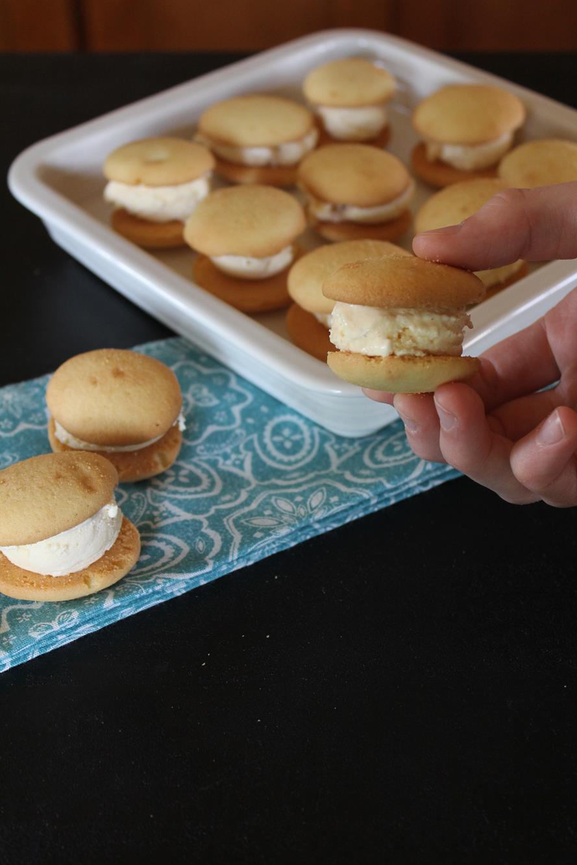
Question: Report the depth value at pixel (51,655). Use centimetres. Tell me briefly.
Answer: Close to 58.9cm.

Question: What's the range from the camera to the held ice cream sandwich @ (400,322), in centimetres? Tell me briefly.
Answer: The held ice cream sandwich @ (400,322) sits about 54.5cm away.

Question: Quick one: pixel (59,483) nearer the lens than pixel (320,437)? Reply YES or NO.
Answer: YES.

